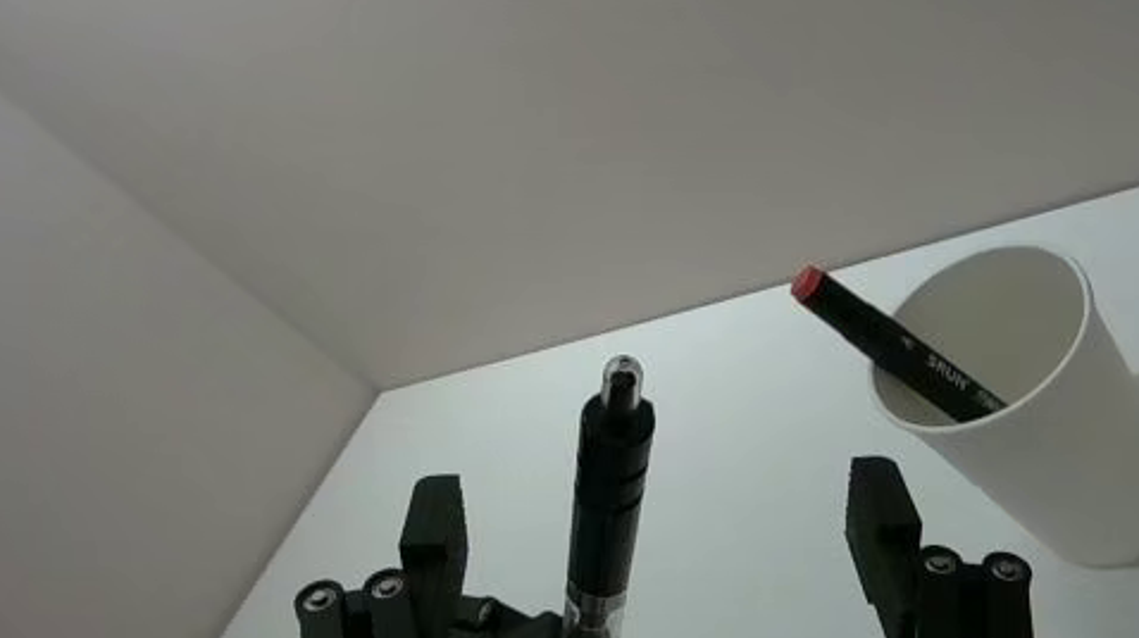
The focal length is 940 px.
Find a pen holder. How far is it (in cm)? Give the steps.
Position in the image: (1075, 458)
Opposite edges: (979, 487), (1107, 328)
Apparent size = sqrt((1107 - 979)**2 + (487 - 328)**2) = 204 px
Real size ~ 7.5 cm
Depth = focal length * real size / apparent size = 940 * 7.5 / 204 = 34.6 cm
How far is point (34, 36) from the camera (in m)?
0.788
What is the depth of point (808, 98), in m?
0.544
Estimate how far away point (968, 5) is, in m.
0.464
